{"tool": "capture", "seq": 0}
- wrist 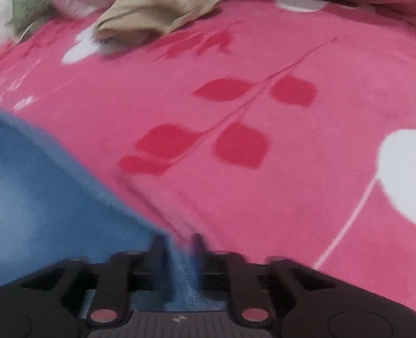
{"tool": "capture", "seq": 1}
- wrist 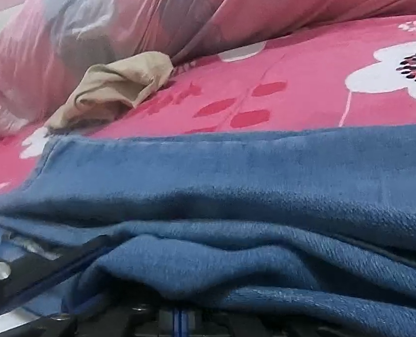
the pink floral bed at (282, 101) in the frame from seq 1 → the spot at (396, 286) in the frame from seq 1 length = 31.9 cm
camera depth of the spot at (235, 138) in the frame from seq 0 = 20.7 cm
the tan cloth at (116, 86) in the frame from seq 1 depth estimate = 56.4 cm
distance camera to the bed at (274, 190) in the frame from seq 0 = 17.4 cm
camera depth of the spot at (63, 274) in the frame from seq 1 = 11.5 cm
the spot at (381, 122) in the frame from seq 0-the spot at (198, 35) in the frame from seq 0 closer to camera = the spot at (381, 122) in the frame from seq 0
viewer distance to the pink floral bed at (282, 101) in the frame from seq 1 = 39.1 cm
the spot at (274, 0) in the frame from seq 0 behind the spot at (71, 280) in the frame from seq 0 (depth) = 30.3 cm
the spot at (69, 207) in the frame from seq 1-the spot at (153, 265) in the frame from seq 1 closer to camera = the spot at (153, 265) in the frame from seq 1
